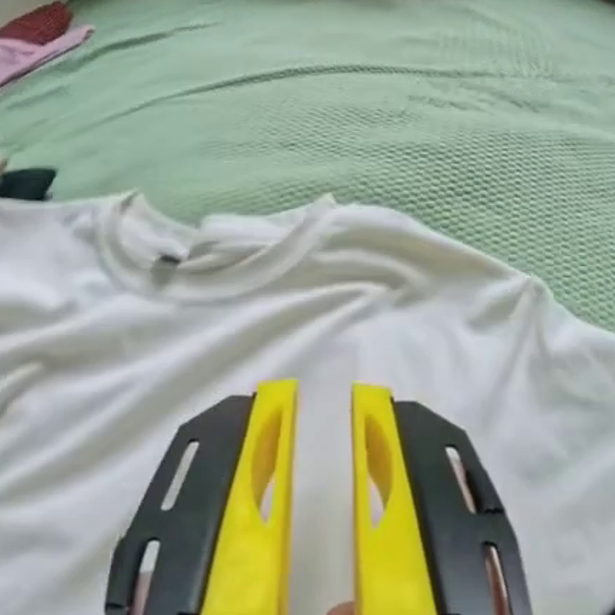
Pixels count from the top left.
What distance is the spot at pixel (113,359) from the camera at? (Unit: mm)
Around 306 mm.

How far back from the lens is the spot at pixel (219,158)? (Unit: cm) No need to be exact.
42 cm or so.

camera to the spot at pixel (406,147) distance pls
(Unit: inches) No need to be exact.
Roughly 15 in from the viewpoint.

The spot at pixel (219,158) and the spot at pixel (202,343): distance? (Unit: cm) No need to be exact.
About 23 cm.

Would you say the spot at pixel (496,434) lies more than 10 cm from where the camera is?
yes

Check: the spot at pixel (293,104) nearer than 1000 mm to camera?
yes

